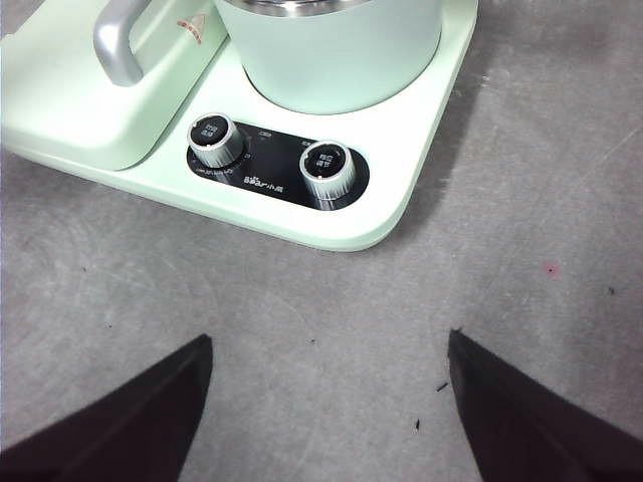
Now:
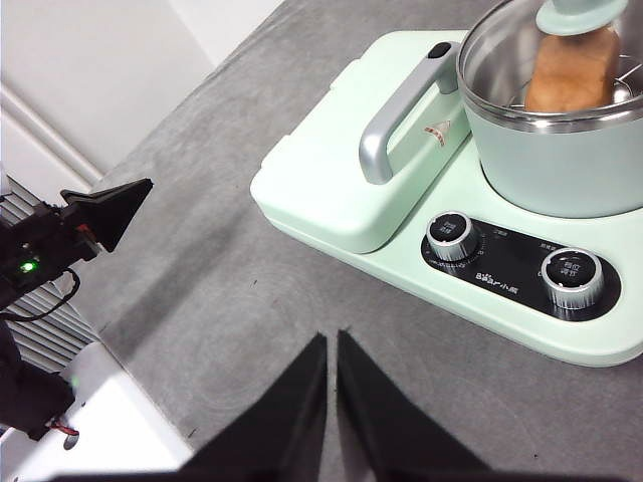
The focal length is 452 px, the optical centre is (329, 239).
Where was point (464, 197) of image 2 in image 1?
[229, 100]
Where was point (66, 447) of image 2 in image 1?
out of view
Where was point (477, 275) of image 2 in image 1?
[245, 179]
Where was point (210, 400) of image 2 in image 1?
out of view
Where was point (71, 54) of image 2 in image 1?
out of view
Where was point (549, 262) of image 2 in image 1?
[306, 156]
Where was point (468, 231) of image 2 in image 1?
[231, 133]
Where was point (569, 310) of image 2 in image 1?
[328, 201]
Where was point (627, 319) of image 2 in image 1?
[375, 202]
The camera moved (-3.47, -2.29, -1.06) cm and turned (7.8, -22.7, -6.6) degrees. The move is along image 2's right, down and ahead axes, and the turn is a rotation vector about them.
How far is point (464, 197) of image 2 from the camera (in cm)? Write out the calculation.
In image 1: (229, 100)
Lens distortion: small
With the camera's turn undone = (229, 100) rotated by (-7.8, 22.7, 6.6) degrees = (423, 166)
Shift in x = 423 - 464 = -41 px
Pixels from centre = 423 - 329 = 94 px
Depth = (focal length · move right - pixels from centre · move ahead) / shift = (452 · (-3.47) - 94 · (-1.06)) / (-41) = (-1568.44 - (-99.64)) / (-41) = -1468.8 / (-41) = 35.8 cm
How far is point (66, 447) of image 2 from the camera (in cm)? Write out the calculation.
In image 1: out of view, so can't triangulate
Depth by eye ≈ 46.6 cm
